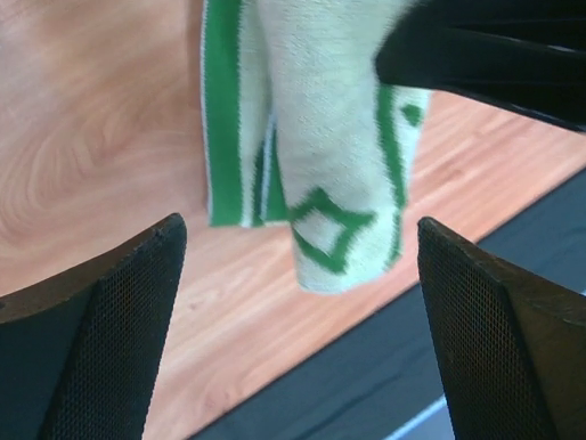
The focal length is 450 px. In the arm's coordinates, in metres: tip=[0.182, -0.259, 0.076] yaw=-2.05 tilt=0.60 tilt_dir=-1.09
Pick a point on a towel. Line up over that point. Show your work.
Towel: pixel (336, 155)
Spot straight below the gripper: (259, 176)
Gap right in the picture: about 0.019 m
Gap up in the picture: about 0.020 m
Picture right, in the arm's axes = (cos(yaw), sin(yaw)) = (cos(-2.05), sin(-2.05)) = (-0.461, -0.887)
Picture up, in the arm's axes = (-sin(yaw), cos(yaw)) = (0.887, -0.461)
Move = gap right * picture right + gap up * picture up = 0.019 * (-0.461, -0.887) + 0.020 * (0.887, -0.461) = (0.009, -0.026) m
New position = tip + move = (0.182, -0.259) + (0.009, -0.026) = (0.191, -0.285) m
Distance to move = sqrt(0.009^2 + (-0.026)^2) = 0.028 m
Lined up to begin with (within 0.02 m)? 0.028 >= 0.02, so no
